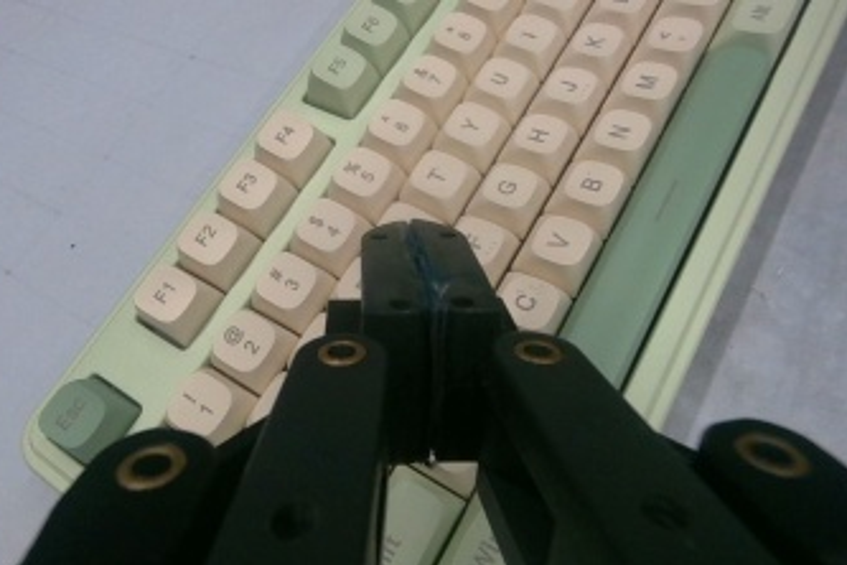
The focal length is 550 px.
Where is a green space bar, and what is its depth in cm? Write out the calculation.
Pixel: (639, 260)
Edges: (637, 189), (698, 221)
Span in the image = sqrt((698 - 637)^2 + (221 - 189)^2) = 69 px
Real span ≈ 1.6 cm
Depth = focal length * real span / span in the image = 550 * 1.6 / 69 = 12.8 cm
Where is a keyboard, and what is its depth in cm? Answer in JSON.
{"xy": [568, 125], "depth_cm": 15.2}
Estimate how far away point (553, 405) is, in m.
0.07
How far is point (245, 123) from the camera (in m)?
0.22
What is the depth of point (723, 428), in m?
0.07
